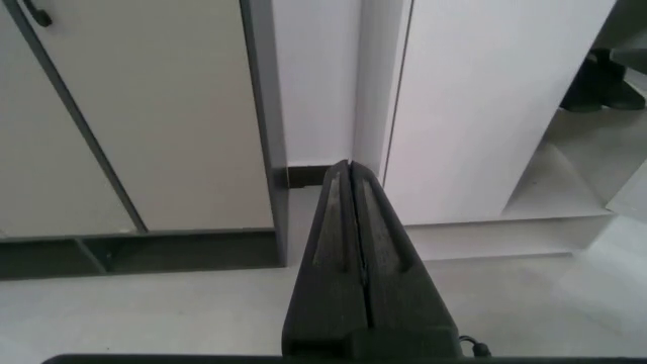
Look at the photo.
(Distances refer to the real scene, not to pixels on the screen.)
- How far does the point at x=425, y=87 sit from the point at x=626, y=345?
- 24.6 inches
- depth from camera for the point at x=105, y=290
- 26.4 inches
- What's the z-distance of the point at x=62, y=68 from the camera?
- 15.7 inches
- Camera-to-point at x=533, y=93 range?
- 18.6 inches
